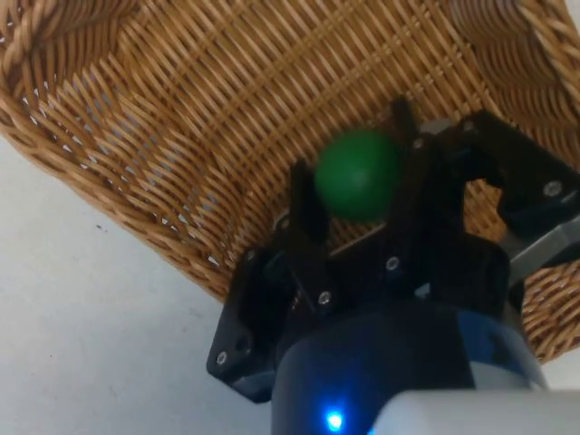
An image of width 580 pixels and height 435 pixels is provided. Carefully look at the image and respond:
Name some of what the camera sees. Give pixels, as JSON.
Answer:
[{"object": "ball", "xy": [358, 175]}]

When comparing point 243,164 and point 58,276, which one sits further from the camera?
point 58,276

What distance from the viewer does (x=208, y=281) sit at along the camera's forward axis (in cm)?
26.9

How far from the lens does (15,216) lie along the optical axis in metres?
0.312

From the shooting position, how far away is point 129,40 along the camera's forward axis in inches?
9.86

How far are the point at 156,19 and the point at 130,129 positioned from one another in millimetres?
50

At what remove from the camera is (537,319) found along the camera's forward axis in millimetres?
276

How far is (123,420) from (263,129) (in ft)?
0.903

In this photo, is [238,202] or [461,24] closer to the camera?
[461,24]

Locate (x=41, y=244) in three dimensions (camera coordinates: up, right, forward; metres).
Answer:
(-0.010, -0.146, 0.325)

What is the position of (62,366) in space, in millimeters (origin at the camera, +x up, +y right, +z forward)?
(-97, -160, 388)

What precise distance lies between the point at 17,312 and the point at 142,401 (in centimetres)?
11.5

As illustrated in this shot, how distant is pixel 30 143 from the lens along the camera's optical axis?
222mm

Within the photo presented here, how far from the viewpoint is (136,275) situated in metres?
0.343

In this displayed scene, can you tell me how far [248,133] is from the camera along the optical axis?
0.276m

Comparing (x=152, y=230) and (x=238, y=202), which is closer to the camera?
(x=152, y=230)

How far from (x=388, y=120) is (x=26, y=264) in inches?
8.95

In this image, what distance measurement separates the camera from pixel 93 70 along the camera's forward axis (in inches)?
9.60
